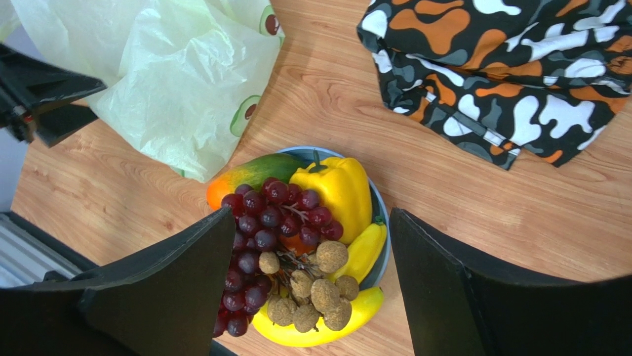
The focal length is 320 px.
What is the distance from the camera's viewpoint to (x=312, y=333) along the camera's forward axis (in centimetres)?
31.3

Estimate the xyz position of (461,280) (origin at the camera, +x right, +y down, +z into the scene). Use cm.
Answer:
(3.5, 2.4, 7.5)

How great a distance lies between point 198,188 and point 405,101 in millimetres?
301

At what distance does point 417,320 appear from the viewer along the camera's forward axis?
0.354ft

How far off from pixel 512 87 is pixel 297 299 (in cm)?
28.2

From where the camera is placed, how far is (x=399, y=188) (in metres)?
0.364

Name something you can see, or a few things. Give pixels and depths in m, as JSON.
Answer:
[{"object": "yellow fruit", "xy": [334, 190], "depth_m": 0.304}, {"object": "red-green mango", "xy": [252, 174], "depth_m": 0.345}]

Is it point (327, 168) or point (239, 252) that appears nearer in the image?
point (239, 252)

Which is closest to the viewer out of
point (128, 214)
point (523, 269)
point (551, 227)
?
point (523, 269)

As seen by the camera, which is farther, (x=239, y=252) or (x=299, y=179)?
(x=299, y=179)

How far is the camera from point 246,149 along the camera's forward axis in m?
0.429

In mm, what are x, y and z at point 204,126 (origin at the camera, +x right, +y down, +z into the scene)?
(-125, -58, 371)

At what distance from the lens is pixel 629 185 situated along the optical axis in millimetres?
297

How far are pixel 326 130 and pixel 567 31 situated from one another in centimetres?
25.0

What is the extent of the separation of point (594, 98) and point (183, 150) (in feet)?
1.418

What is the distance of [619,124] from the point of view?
0.984 feet

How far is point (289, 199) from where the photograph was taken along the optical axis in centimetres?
29.8

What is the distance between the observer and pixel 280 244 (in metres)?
0.299
